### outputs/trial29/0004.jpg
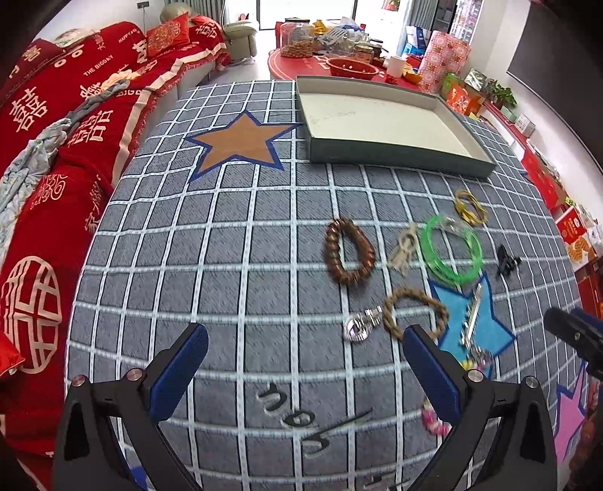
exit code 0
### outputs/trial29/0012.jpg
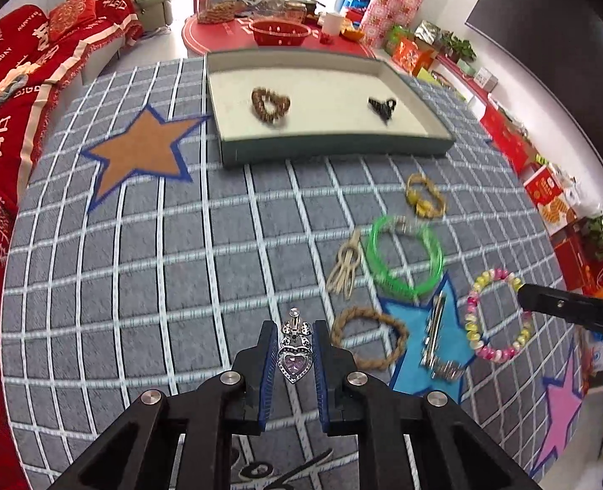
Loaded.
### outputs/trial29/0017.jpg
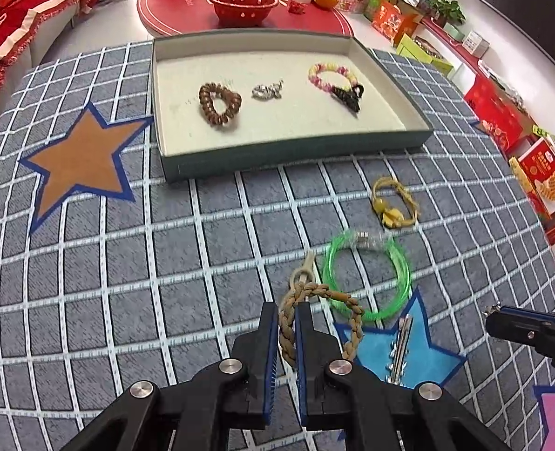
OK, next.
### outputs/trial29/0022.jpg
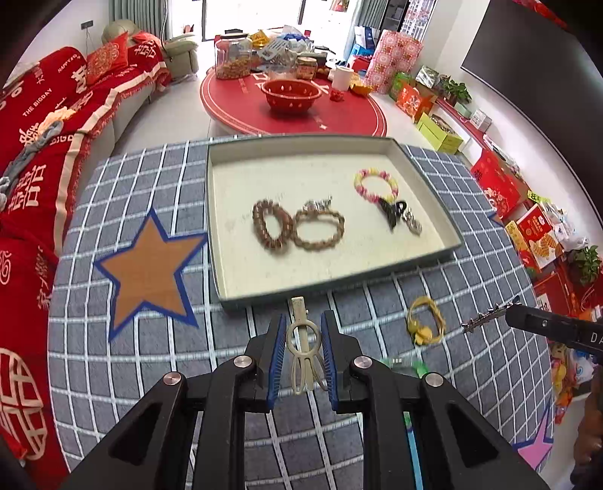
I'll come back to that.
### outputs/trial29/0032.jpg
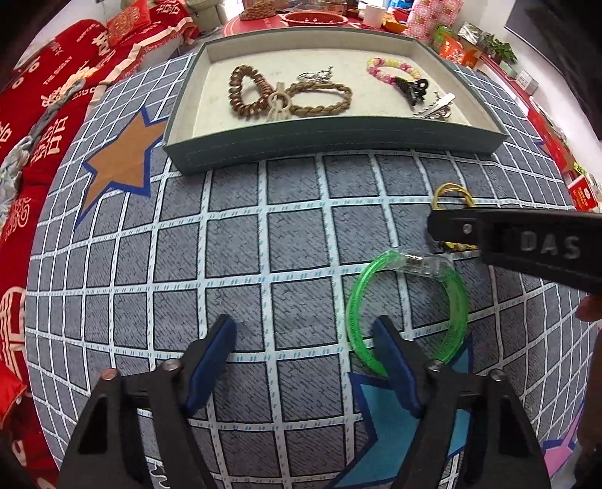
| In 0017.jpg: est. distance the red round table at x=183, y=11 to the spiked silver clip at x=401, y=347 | 91.1 centimetres |
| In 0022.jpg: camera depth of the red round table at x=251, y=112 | 58.1 centimetres |
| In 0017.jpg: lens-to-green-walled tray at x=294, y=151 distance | 24.4 centimetres |
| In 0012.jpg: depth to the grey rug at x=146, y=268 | 16.8 centimetres |
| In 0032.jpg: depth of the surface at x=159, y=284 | 9.9 centimetres |
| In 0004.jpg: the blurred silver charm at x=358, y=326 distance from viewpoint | 16.6 centimetres |
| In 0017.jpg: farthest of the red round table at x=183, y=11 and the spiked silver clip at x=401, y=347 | The red round table |
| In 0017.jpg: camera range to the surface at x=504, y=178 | 33.8 centimetres |
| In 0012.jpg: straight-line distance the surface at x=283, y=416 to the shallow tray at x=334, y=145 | 23.3 centimetres |
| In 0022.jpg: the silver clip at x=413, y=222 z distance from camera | 27.9 centimetres |
